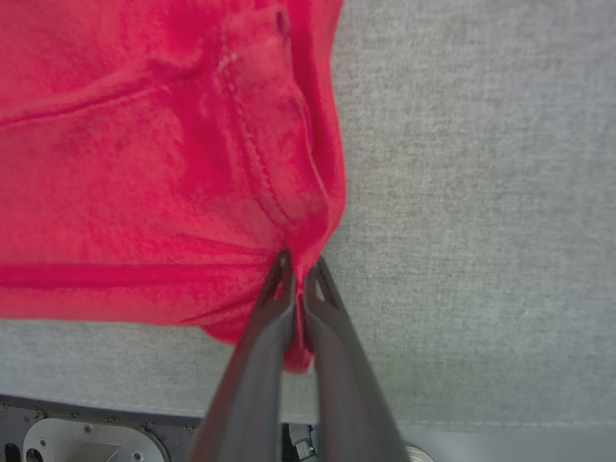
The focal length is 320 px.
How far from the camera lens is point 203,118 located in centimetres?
8.7

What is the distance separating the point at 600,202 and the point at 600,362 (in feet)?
0.175

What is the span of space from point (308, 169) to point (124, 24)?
65 mm

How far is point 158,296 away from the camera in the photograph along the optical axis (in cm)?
9.9

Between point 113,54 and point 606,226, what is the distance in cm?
14.9

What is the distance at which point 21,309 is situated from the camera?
10.2 centimetres

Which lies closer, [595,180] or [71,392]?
[595,180]

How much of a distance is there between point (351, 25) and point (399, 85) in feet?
0.066

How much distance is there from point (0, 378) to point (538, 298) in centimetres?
19.4

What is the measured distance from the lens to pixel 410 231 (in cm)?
9.3

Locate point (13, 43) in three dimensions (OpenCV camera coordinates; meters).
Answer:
(-0.087, -0.056, 0.083)

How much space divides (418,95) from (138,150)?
8.1 cm

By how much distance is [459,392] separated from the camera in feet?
0.348

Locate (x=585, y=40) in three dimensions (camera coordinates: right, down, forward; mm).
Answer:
(74, -51, 84)

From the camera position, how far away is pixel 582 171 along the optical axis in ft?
0.293

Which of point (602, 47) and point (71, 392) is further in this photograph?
point (71, 392)

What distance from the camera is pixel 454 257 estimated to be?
95 millimetres

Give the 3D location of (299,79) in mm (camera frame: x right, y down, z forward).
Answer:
(-2, -41, 84)

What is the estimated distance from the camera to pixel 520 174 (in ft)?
0.294

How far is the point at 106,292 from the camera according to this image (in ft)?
0.324
